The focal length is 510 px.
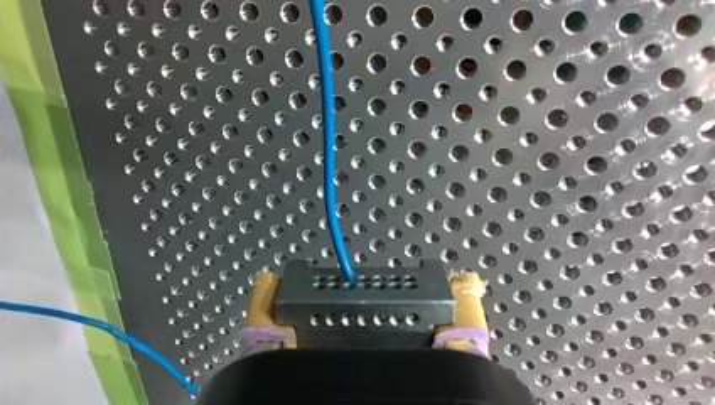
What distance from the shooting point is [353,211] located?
0.275m

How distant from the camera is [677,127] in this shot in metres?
0.212

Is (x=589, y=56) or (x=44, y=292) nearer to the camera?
(x=589, y=56)

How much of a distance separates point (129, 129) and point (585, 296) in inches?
10.32

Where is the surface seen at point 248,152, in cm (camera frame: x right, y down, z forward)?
(-6.0, -3.5, 27.5)

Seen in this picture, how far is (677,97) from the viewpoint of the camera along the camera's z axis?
0.205 m

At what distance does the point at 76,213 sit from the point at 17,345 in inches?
6.72

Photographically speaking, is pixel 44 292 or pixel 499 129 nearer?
pixel 499 129

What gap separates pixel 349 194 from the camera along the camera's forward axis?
27.0 cm

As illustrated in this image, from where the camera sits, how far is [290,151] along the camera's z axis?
10.47 inches

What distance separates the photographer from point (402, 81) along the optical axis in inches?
9.20

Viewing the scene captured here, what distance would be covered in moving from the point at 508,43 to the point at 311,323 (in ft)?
0.511

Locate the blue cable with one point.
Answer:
(333,169)

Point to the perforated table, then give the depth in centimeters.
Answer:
(547, 169), 23.6 centimeters

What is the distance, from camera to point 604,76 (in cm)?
21.0

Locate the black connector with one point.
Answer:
[363,299]

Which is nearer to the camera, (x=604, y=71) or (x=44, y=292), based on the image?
(x=604, y=71)

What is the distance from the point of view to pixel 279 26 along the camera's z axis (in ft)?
0.766

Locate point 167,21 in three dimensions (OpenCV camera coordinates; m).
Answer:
(-0.092, -0.094, 0.244)

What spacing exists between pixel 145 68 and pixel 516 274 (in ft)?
0.720
